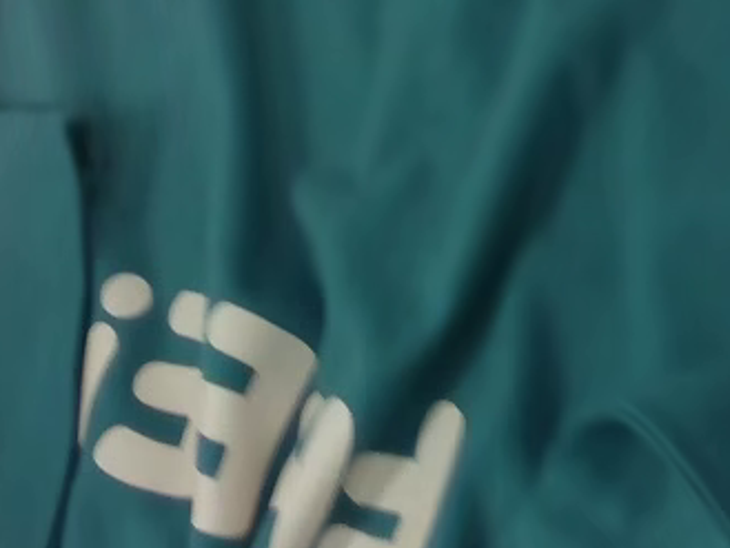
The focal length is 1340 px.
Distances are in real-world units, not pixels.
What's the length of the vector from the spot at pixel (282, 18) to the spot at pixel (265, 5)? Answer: Roughly 0.3 inches.
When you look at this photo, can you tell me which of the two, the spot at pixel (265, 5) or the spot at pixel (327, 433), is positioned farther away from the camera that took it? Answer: The spot at pixel (265, 5) is further away.
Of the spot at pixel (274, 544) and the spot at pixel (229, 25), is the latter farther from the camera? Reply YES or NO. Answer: YES.
